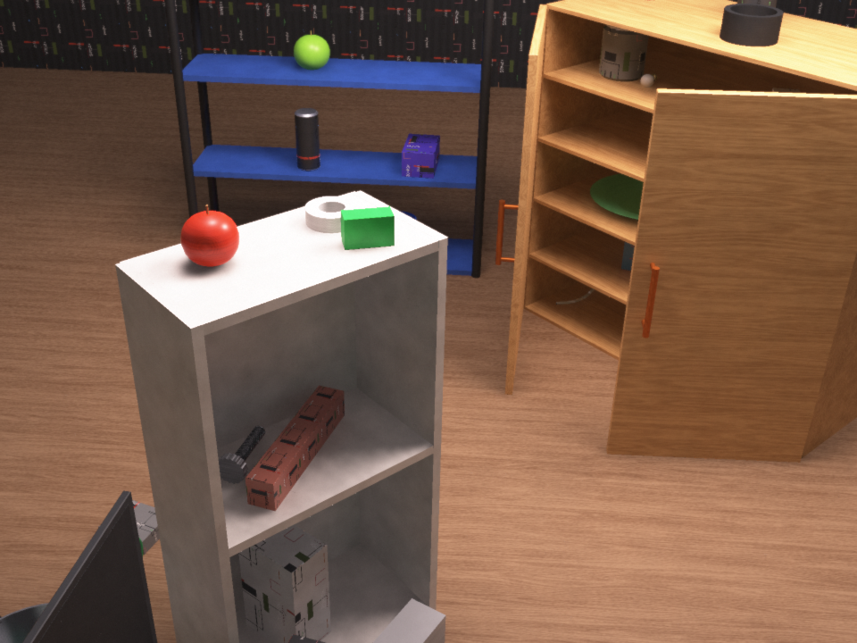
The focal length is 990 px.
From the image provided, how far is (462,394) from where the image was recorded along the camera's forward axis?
191.2 cm

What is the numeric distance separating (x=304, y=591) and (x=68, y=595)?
472 mm

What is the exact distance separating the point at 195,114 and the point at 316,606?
2284 mm

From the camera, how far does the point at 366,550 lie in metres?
1.525

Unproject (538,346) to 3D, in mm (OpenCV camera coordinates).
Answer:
(230, 53, 2065)

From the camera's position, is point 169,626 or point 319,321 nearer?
point 319,321

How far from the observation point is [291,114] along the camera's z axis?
3274 mm

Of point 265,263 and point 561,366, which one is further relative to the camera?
point 561,366

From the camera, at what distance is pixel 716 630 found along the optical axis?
1419 mm

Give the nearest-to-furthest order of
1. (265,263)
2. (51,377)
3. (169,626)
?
(265,263) → (169,626) → (51,377)

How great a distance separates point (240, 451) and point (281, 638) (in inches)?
11.85

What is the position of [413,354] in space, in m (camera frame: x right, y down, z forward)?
(-0.019, 0.041, 1.245)

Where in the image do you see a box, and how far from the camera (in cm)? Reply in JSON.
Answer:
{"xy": [295, 448], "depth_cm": 120.2}

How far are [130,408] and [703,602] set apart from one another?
1071 mm

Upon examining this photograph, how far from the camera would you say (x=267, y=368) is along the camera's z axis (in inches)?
49.74

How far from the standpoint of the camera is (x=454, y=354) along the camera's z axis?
203.5 centimetres

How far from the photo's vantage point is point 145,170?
284.4cm

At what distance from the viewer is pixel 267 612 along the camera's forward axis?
4.396 ft
